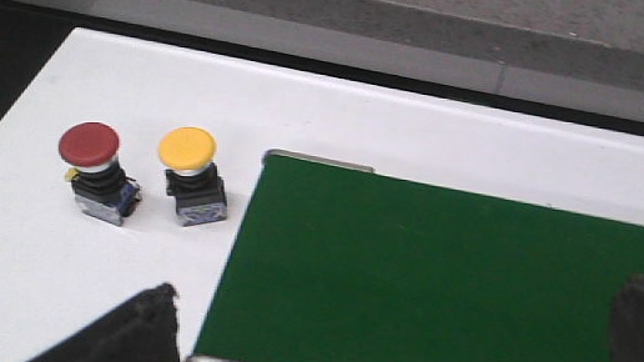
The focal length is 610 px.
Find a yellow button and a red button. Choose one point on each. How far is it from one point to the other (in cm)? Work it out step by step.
Yellow button: at (187, 149), depth ≈ 42.3 cm
Red button: at (90, 144), depth ≈ 41.7 cm
Offset in the image plane ≈ 6.3 cm
Depth offset = 42.3 - 41.7 = 0.6 cm
Total distance = √(offset in the image plane² + depth offset²) = √(6.3² + 0.6²) = 6.3 cm
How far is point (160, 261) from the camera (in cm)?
45.0
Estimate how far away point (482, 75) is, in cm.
56.5
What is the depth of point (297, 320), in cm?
35.9
